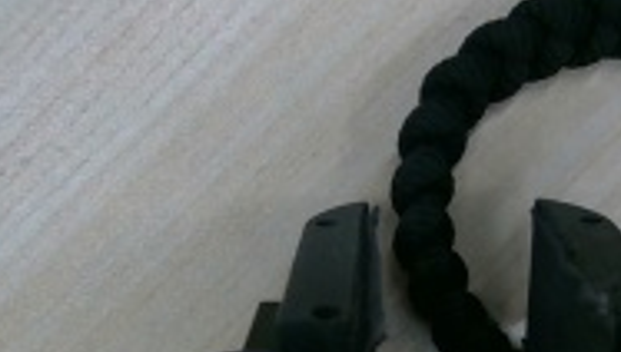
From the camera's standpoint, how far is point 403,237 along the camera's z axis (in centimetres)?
10.5

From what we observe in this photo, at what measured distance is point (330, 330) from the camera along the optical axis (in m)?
0.068

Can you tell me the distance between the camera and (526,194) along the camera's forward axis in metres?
0.109

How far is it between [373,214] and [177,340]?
35 mm

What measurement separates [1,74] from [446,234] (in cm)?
6.9

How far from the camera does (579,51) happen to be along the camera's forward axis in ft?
0.343

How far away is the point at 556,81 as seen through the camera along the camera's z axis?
10.8 centimetres

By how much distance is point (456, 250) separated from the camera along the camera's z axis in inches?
4.33

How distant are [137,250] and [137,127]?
18 mm

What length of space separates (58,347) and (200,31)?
52 mm

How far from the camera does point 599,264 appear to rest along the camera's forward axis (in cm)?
7.5

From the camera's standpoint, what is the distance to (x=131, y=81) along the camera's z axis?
0.110 meters

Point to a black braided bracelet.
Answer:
[619, 1]

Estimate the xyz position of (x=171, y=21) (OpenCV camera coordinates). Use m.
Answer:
(-0.020, -0.022, 0.109)

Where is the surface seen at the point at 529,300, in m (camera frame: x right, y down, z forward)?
(0.031, 0.018, 0.099)
